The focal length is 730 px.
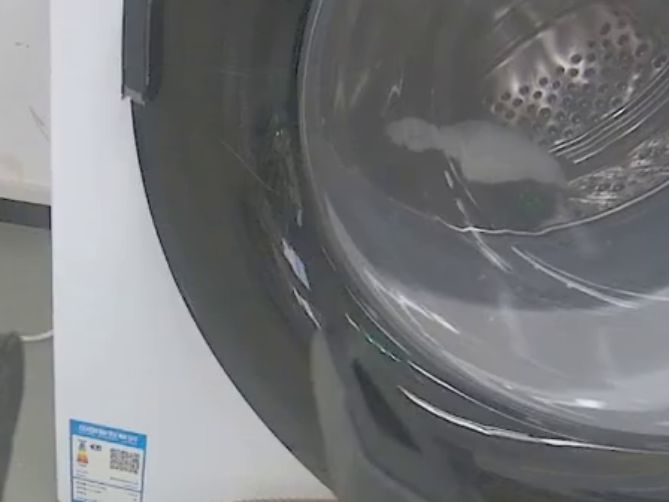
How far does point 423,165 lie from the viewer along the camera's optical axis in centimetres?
52.2

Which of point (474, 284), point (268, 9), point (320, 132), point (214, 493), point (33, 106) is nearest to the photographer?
point (268, 9)

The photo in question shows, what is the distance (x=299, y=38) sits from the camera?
456 mm

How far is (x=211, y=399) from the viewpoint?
1.886ft

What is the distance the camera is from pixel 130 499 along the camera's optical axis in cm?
63.1

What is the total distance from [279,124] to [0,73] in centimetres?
78.7

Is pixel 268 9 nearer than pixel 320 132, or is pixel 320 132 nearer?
pixel 268 9

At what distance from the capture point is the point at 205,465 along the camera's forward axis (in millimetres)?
607

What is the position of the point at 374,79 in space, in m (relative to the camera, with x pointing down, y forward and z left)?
(-0.105, 0.489, -0.023)

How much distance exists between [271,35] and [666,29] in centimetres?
23.1

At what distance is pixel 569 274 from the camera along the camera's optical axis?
544mm

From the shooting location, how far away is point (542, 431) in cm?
49.1

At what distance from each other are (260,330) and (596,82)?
0.844 feet

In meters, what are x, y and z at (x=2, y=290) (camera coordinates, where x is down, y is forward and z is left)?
(0.051, 0.977, 0.470)

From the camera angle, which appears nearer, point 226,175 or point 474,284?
point 226,175

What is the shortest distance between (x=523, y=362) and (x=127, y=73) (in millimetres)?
322

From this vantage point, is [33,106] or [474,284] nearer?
[474,284]

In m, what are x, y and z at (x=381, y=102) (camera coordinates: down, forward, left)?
(-0.093, 0.498, -0.028)

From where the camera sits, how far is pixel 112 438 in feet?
1.969

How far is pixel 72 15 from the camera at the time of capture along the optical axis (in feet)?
1.449

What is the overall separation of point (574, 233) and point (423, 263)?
0.101m

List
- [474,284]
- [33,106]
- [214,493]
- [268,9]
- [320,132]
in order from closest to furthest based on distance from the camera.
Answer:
[268,9], [320,132], [474,284], [214,493], [33,106]

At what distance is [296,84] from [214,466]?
0.330m
